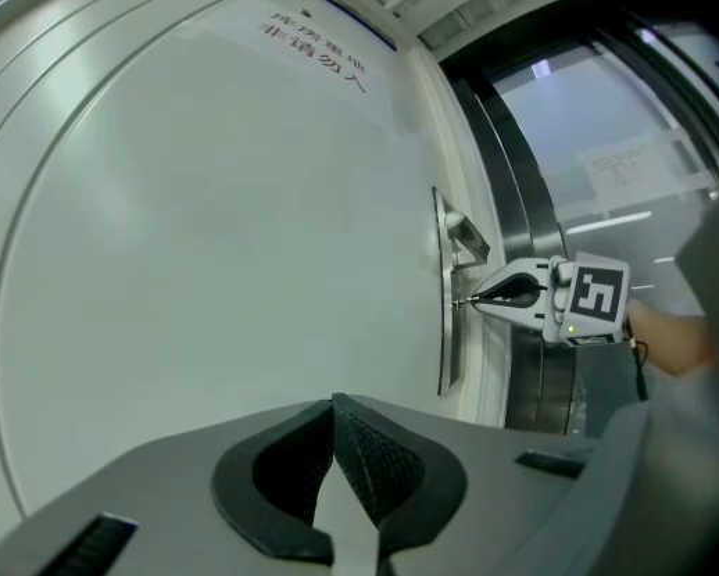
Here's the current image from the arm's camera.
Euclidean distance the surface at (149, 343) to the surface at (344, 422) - 0.116 m
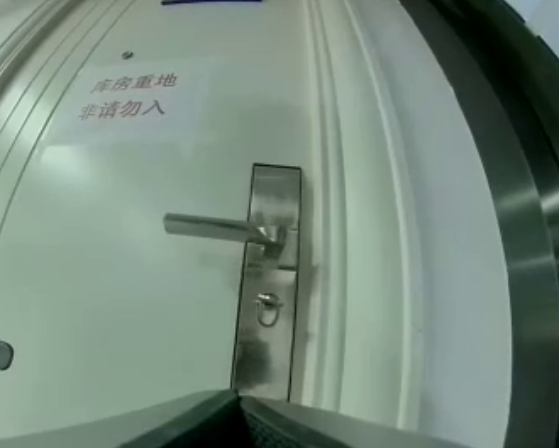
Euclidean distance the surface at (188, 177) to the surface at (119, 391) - 0.311 m
